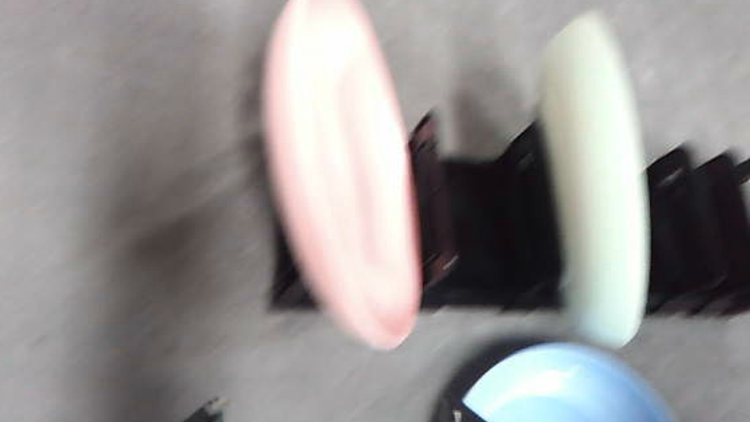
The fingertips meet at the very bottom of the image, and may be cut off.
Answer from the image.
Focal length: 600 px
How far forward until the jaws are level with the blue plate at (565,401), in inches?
10.5 in
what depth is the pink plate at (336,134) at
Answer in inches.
14.6 in
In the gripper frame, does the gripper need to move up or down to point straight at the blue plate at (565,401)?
down
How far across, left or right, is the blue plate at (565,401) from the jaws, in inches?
6.4 in to the right
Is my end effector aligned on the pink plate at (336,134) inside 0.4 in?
no
